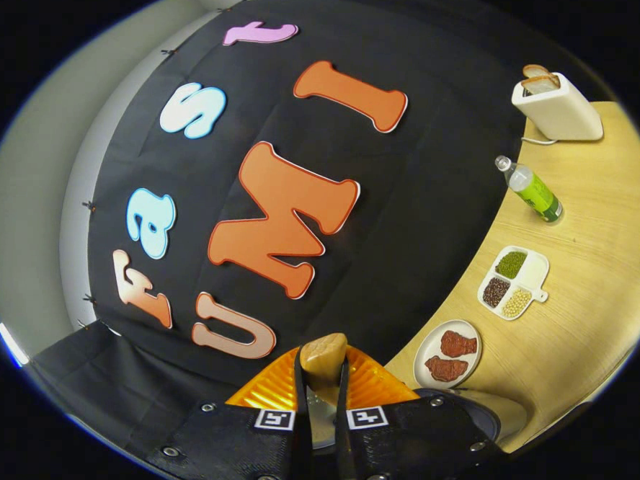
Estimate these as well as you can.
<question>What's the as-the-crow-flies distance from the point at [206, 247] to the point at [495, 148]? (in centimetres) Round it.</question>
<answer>Roughly 91 cm in a straight line.</answer>
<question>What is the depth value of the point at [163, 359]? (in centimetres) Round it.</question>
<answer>Somewhere near 73 cm.</answer>
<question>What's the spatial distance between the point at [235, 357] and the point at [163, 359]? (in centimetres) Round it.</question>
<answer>Approximately 39 cm.</answer>
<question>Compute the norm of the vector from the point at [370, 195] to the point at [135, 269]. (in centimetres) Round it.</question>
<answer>It's about 84 cm.</answer>
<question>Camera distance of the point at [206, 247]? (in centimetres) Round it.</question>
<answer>Somewhere near 59 cm.</answer>
